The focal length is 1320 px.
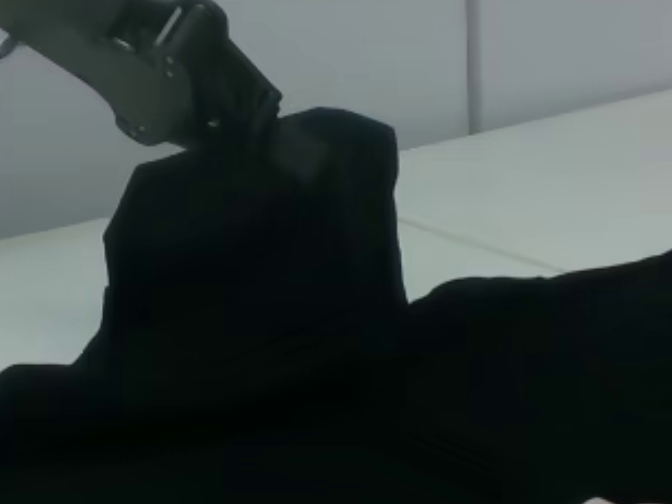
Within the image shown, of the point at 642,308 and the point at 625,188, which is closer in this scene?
the point at 642,308

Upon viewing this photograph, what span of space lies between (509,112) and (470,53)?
0.200 feet

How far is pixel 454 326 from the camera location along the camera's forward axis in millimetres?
585

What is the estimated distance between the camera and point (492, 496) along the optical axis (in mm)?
447

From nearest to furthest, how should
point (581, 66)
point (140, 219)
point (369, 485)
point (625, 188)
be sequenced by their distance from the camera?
point (369, 485) < point (140, 219) < point (625, 188) < point (581, 66)

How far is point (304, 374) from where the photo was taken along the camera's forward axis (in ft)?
1.77

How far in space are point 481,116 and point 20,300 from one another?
1.485 ft

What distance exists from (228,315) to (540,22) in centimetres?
55.8

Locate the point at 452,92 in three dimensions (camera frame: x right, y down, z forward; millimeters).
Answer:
(88, -121, 1014)

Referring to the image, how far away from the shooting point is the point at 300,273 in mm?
557

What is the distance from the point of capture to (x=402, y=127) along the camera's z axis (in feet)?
3.27

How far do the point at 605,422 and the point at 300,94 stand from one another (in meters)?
0.51

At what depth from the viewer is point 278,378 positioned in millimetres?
536

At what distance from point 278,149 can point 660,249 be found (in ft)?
0.82

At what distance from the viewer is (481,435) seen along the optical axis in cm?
49.1

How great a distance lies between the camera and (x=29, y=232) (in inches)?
35.14

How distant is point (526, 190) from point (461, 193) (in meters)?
0.04

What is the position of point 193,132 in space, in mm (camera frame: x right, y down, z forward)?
(-60, -50, 548)

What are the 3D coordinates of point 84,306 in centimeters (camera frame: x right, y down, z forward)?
(-13.2, 2.9, 68.5)

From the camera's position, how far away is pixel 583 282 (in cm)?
64.9

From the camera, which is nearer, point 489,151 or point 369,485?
point 369,485

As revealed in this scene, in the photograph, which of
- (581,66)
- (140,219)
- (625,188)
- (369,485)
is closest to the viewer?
(369,485)
